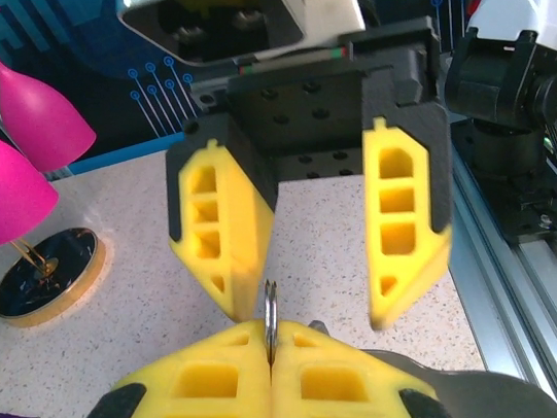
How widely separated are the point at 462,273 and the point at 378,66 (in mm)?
288

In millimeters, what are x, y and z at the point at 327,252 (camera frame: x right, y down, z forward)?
(52, 46, 431)

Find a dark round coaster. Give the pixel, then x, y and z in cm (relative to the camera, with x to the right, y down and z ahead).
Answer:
[44,279], at (-30.9, 9.3, 51.9)

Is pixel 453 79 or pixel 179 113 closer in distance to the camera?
pixel 453 79

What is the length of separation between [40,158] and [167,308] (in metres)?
0.231

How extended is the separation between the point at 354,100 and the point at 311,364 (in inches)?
4.06

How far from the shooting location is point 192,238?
14.4cm

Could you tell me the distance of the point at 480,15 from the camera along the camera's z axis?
0.342m

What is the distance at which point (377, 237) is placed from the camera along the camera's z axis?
0.125 m

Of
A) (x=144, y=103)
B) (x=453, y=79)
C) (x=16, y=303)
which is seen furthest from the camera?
(x=144, y=103)

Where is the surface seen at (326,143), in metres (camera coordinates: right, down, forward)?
(0.021, -0.028, 0.172)

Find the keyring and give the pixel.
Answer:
(270, 310)

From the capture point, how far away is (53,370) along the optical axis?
0.430 m

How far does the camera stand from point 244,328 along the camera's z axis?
85 millimetres

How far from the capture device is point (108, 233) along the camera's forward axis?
1.934 ft

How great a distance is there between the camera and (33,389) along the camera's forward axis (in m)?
0.420

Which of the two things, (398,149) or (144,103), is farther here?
(144,103)

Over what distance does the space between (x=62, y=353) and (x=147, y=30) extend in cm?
45.3

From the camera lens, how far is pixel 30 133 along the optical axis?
17.35 inches
